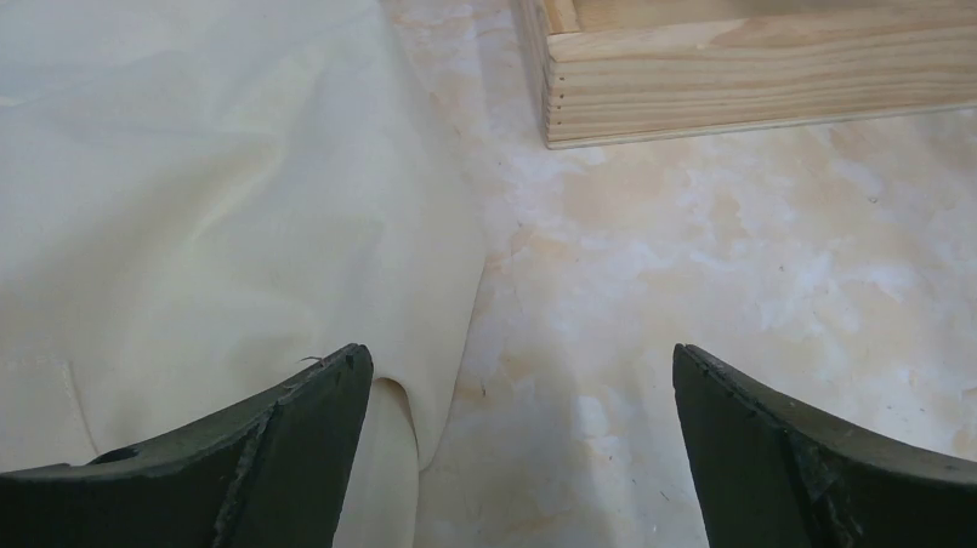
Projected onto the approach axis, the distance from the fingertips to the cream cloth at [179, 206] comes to 74 mm.
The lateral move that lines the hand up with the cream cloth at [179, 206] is 133 mm to the left.
